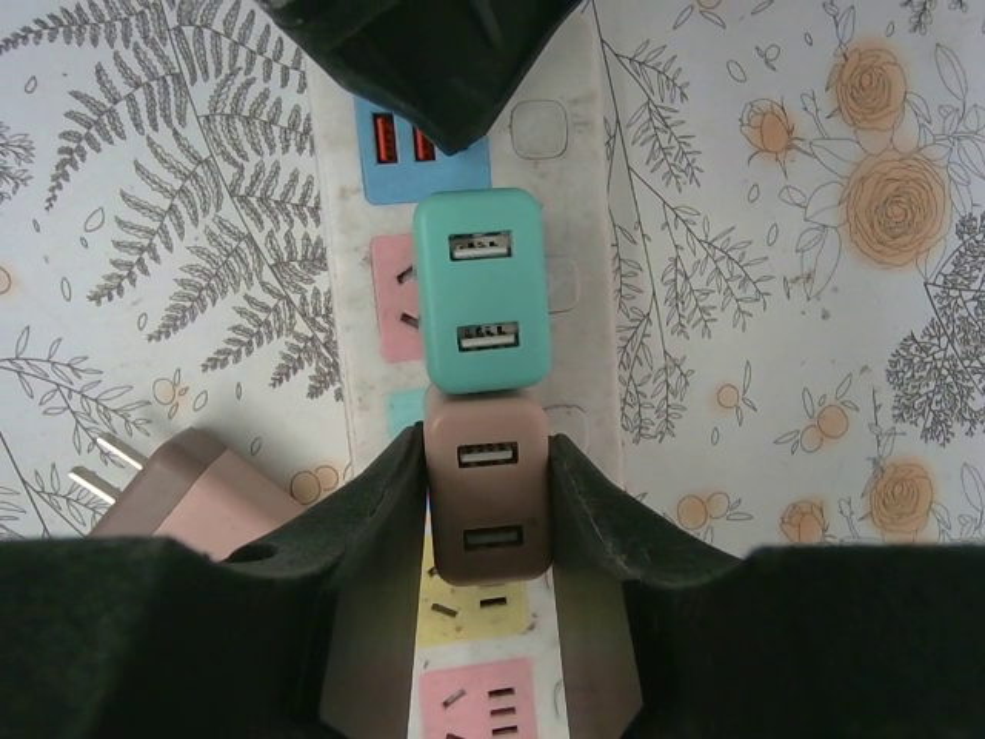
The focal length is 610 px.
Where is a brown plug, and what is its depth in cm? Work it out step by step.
Position in the image: (487, 478)
Edges: (485, 396), (490, 582)
Size in the image = √((490 - 485)² + (582 - 396)²) = 186 px
Physical size ≈ 4.0 cm
Distance from the camera = focal length · physical size / size in the image = 610 · 4.0 / 186 = 13.1 cm
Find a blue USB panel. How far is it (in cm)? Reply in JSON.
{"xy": [391, 148], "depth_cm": 15.7}
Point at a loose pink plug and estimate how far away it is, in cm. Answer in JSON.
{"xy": [199, 501], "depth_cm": 16.6}
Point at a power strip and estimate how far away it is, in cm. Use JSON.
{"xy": [584, 199], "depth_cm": 16.6}
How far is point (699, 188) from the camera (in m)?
0.201
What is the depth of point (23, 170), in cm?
17.5
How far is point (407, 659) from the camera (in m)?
0.115
